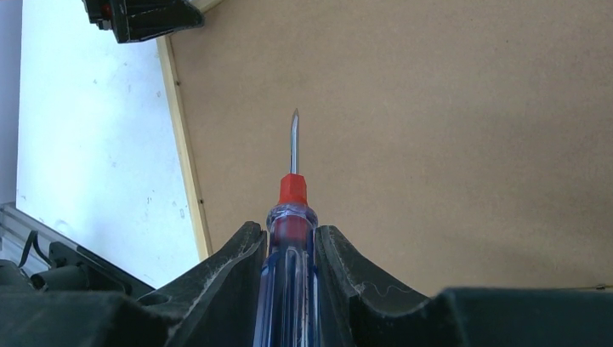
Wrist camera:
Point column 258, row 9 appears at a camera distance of 35.3 cm.
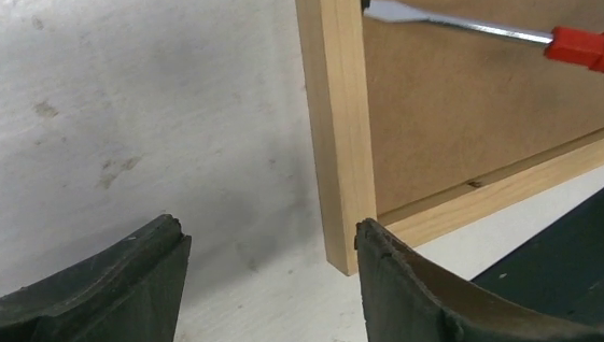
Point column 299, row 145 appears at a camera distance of 17.1 cm.
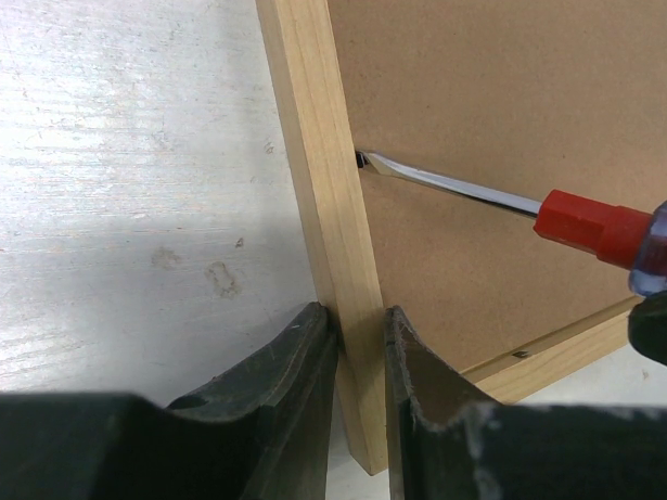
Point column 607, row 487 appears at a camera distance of 2.8 cm.
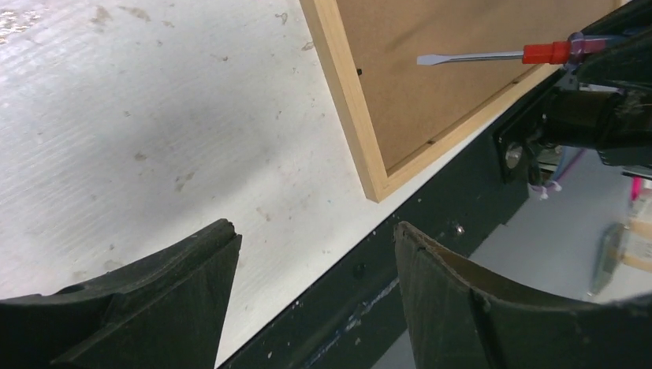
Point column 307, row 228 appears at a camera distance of 25.5 cm.
